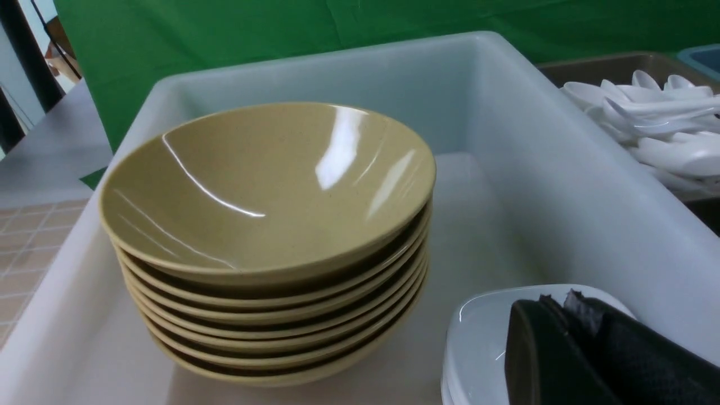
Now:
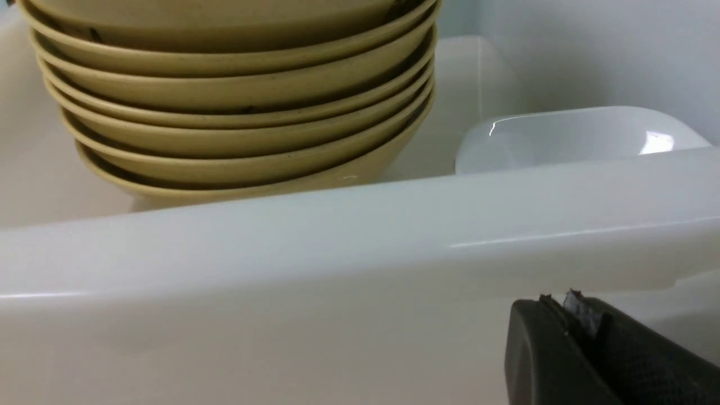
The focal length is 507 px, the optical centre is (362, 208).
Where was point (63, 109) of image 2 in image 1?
[150, 320]
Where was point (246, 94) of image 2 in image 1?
[286, 319]
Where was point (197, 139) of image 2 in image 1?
[249, 347]
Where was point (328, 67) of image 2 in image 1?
[343, 295]
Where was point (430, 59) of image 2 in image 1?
[418, 259]
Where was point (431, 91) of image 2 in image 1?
[420, 277]
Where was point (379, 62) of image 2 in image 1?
[380, 281]
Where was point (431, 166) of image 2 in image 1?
[425, 300]
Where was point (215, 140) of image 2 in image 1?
[262, 347]
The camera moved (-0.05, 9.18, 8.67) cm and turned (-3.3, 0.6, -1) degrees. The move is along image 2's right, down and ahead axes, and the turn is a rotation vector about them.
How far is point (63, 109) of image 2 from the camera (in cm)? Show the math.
Match in image 1: (150, 320)
Lens distortion: small
With the camera's turn undone = (150, 320) rotated by (3.3, -0.6, 1) degrees = (144, 286)
Disparity in y = 286 - 109 = 177 px
Pixels from centre = 286 - 208 = 78 px
Depth = (focal length * move down - pixels from centre * move ahead) / disparity = (507 * 9.18 - 78 * 8.67) / 177 = (4654.26 - 676.26) / 177 = 3978 / 177 = 22.5 cm
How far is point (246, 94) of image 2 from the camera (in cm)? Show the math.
Match in image 1: (286, 319)
Lens distortion: small
With the camera's turn undone = (286, 319) rotated by (3.3, -0.6, 1) degrees = (280, 288)
Disparity in y = 288 - 94 = 194 px
Pixels from centre = 288 - 208 = 80 px
Depth = (focal length * move down - pixels from centre * move ahead) / disparity = (507 * 9.18 - 80 * 8.67) / 194 = (4654.26 - 693.6) / 194 = 3960.66 / 194 = 20.4 cm
